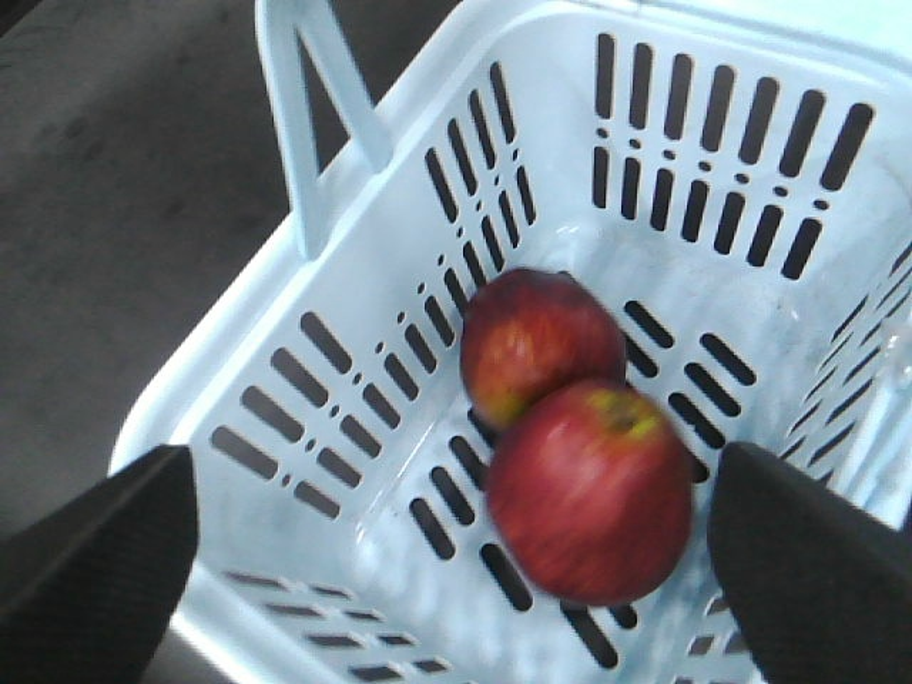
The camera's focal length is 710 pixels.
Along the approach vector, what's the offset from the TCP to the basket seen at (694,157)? approx. 21.2 cm
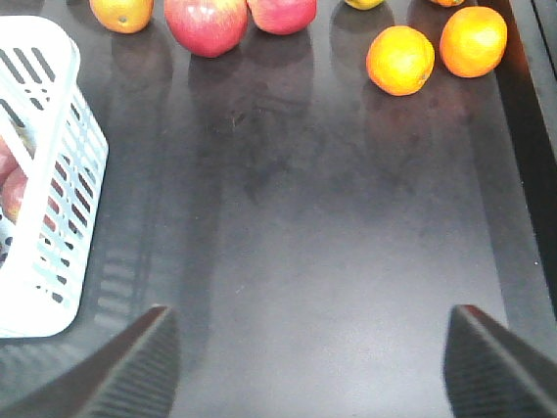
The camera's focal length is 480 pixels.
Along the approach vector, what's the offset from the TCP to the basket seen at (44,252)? approx. 26.0 cm
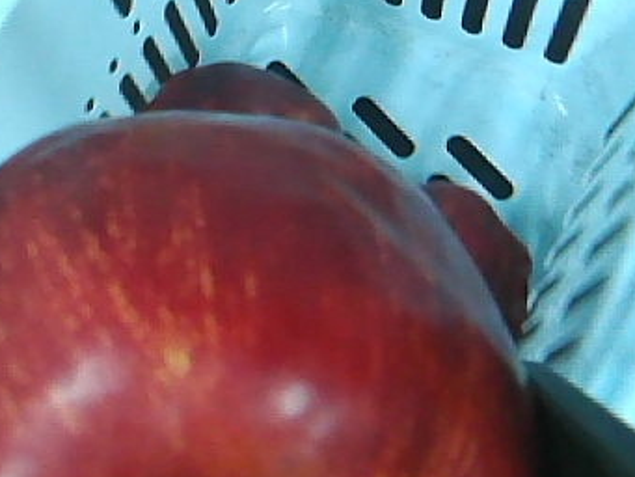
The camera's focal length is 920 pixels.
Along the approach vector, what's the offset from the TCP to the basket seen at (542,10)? approx. 22.9 cm
